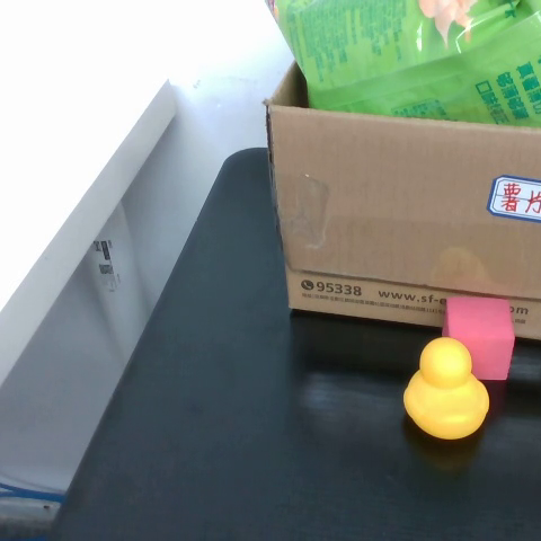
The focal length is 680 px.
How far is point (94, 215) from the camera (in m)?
0.466
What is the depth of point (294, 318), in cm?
44.7
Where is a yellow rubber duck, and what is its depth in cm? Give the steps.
Pixel: (448, 389)
Edge pixels: (431, 435), (468, 353)
Apparent size = sqrt((468 - 431)^2 + (435 - 353)^2) = 90 px
Real size: about 4.9 cm
Distance = focal length * real size / apparent size = 680 * 4.9 / 90 = 37.0 cm
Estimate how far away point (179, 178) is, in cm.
64.6
